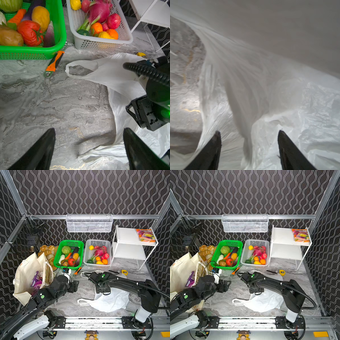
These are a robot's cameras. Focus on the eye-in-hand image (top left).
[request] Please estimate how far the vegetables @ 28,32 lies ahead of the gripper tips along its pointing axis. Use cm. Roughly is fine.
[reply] Something like 26 centimeters.
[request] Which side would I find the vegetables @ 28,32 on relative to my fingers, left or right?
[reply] From what I can see, left.
